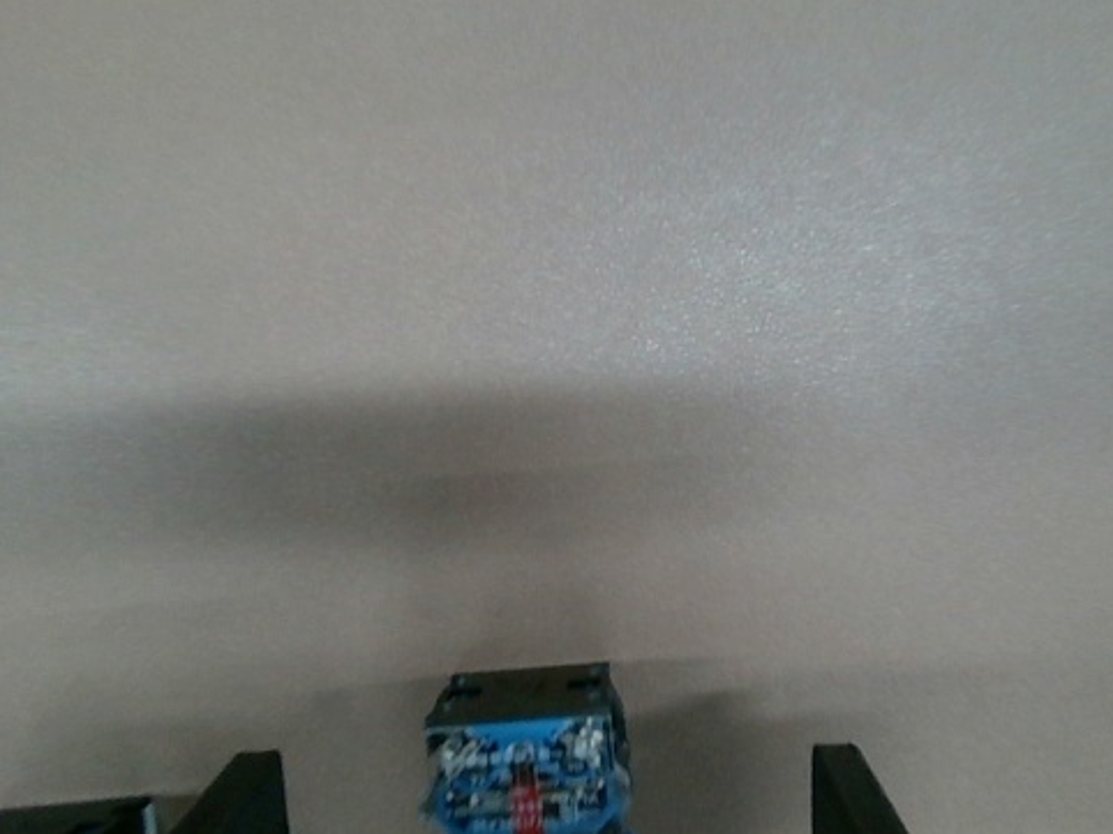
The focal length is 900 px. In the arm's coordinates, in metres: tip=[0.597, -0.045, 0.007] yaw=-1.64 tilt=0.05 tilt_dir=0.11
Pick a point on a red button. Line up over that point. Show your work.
Red button: at (527, 791)
Where the gripper would land: (549, 763)
Offset right in the image ≈ -0.002 m
Offset up in the image ≈ 0.002 m
Image right, in the arm's axes = (cos(yaw), sin(yaw)) = (cos(-1.64), sin(-1.64)) = (-0.069, -0.998)
Image up, in the arm's axes = (-sin(yaw), cos(yaw)) = (0.998, -0.069)
Move = offset right · image right + offset up · image up = -0.002 · (-0.069, -0.998) + 0.002 · (0.998, -0.069) = (0.002, 0.002) m
Target = tip + move = (0.597, -0.045) + (0.002, 0.002) = (0.599, -0.043) m
Distance to move = √(0.002² + 0.002²) = 0.003 m
Already lined up (within 0.02 m)? 0.003 < 0.02, so yes
